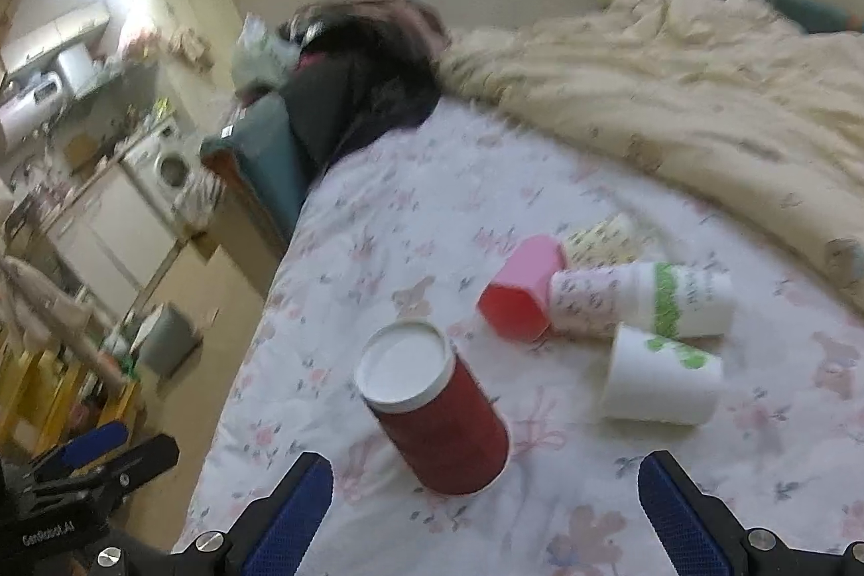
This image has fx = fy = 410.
(1) If the robot picked up the pink cup @ <514, 302> and set it down at the red ripple-walled paper cup @ <410, 377>, would the object move farther from the camera or closer to the camera?
Solution: closer
(2) For grasp planning: is the width of the red ripple-walled paper cup @ <410, 377> less than 1.4 in?
Solution: nope
